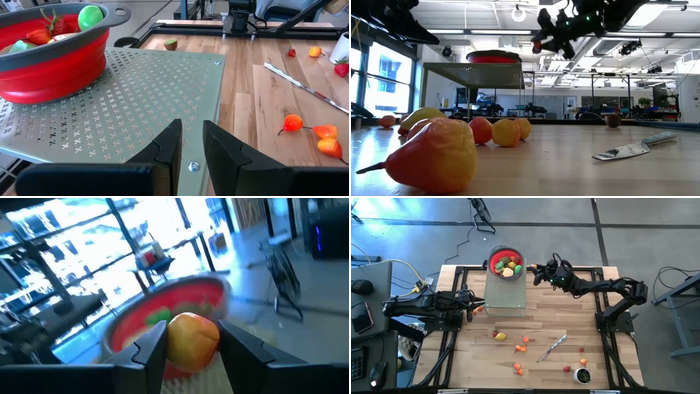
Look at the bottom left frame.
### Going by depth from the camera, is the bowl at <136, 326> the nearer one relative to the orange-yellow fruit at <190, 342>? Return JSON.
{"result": false}

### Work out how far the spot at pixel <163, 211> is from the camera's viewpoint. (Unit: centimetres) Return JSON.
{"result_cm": 375}

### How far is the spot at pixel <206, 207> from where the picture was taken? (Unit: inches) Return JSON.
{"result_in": 170}

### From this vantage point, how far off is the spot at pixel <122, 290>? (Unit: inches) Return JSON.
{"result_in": 142}

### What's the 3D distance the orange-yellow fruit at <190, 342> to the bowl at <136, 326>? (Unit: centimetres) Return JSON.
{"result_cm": 24}

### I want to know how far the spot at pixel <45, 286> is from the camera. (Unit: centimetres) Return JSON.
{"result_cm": 294}

